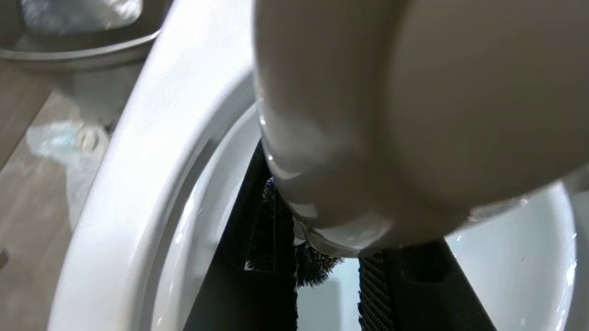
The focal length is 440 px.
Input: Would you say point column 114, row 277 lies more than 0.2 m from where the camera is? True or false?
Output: true
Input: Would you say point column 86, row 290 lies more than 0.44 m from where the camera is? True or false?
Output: false
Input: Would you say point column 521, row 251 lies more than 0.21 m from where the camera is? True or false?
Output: true
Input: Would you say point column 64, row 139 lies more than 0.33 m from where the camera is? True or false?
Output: true
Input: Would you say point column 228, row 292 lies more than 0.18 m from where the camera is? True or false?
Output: false
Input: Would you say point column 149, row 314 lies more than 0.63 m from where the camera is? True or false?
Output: false
